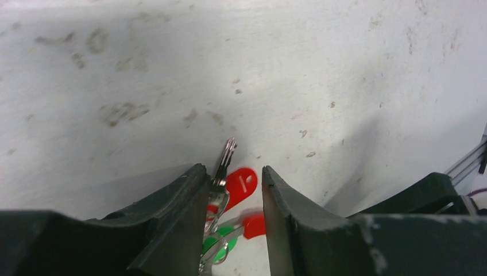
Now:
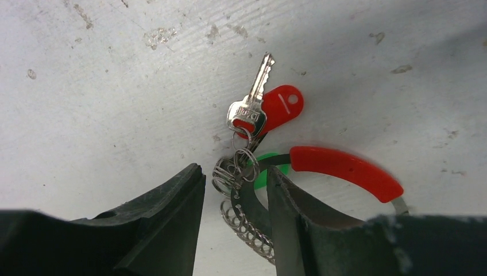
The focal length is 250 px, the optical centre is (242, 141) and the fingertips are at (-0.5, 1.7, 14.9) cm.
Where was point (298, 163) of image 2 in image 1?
[249, 234]
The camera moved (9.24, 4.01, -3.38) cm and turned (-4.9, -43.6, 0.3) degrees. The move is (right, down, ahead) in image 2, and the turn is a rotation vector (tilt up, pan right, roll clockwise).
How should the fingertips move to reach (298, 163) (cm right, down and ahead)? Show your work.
In image 1: (249, 234)
Lens distortion: small
With the camera's turn undone = (249, 234) rotated by (4.9, 43.6, -0.3) degrees = (489, 241)
Disparity in x = 489 - 298 = 191 px
Pixels from centre = 489 - 242 = 247 px
Depth = (focal length × move right - pixels from centre × move ahead) / disparity = (250 × 9.24 - 247 × (-3.38)) / 191 = (2310 - (-834.86)) / 191 = 3144.86 / 191 = 16.5 cm
Right of the camera = (x - centre x) × depth / focal length = (298 - 242) × 16.5 / 250 = 3.7 cm
Down from the camera = (y - centre y) × depth / focal length = (163 - 141) × 16.5 / 250 = 1.5 cm
Offset = (right, down, depth) - fingertips = (3.7, 1.5, 16.5) - (-0.5, 1.7, 14.9) = (4.2, -0.2, 1.6) cm
Between the fingers? maybe
